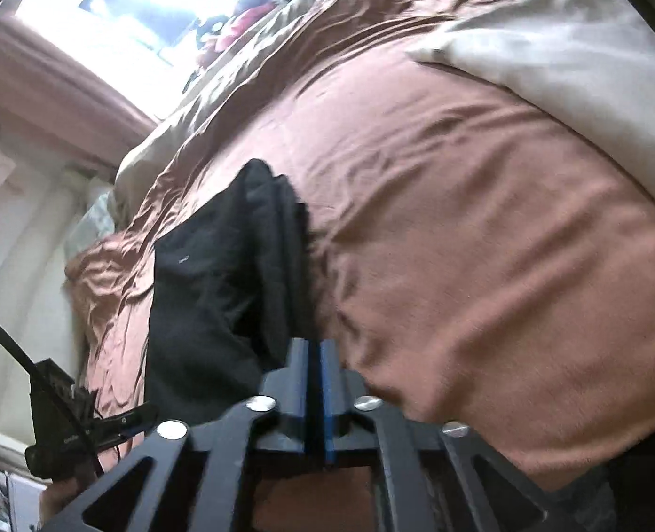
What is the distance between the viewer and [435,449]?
61mm

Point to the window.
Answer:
(128,17)

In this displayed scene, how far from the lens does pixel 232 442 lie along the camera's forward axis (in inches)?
2.30

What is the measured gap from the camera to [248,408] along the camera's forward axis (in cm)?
7.2

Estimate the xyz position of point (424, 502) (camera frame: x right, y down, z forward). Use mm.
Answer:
(20, 46, 41)

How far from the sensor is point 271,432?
0.229 ft

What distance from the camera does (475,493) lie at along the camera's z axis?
0.043 meters

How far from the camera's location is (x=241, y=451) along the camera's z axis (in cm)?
5.6

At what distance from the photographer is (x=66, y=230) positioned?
115.9cm

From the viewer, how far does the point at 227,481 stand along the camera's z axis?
0.046 metres
